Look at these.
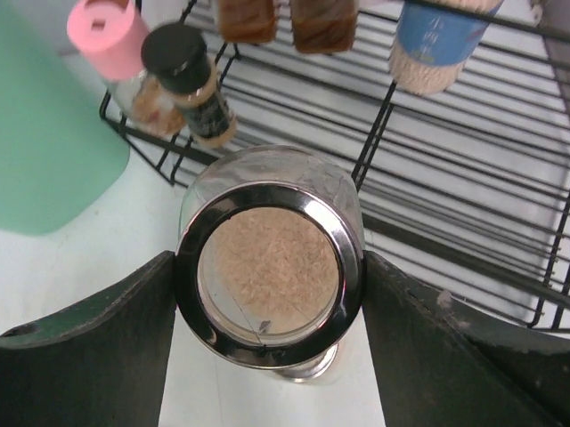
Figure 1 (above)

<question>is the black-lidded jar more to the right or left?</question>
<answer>left</answer>
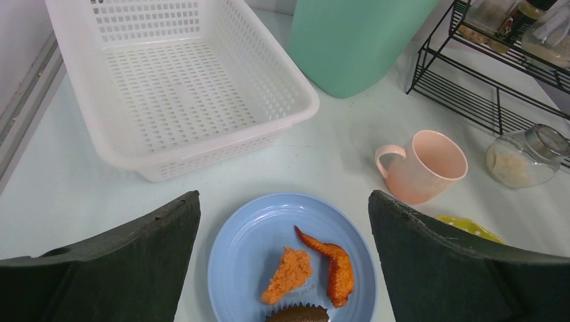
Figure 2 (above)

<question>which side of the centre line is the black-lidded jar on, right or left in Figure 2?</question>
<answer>right</answer>
